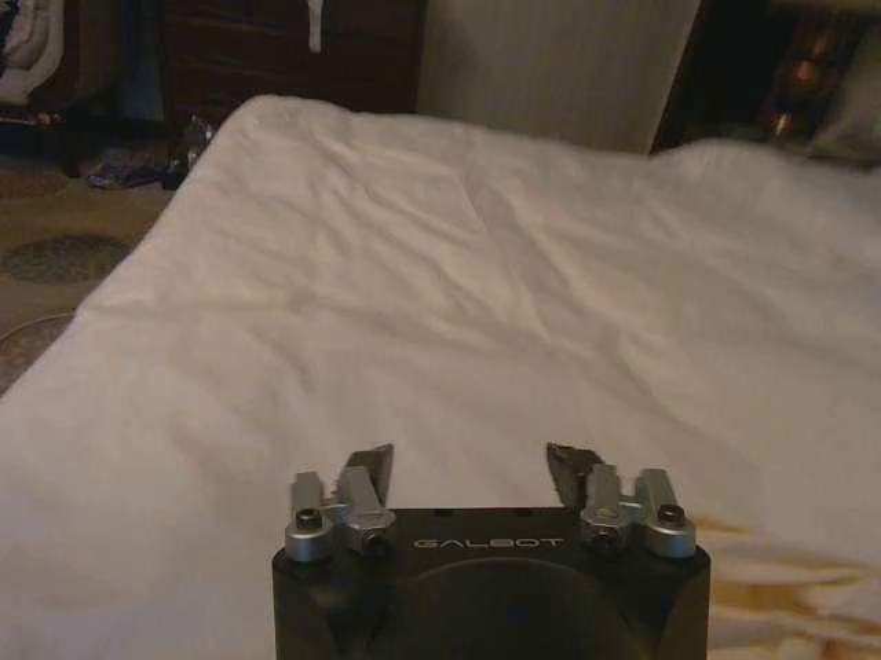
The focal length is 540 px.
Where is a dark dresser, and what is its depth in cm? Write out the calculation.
Position in the image: (234, 51)
Opposite edges: (163, 66), (419, 66)
Size in pixels = 419 - 163 = 256 px
Real size ≈ 114.6 cm
Depth = focal length × real size / size in pixels = 540 × 114.6 / 256 = 241.7 cm
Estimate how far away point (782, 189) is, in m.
1.108
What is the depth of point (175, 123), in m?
2.531
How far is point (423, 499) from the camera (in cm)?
34.5
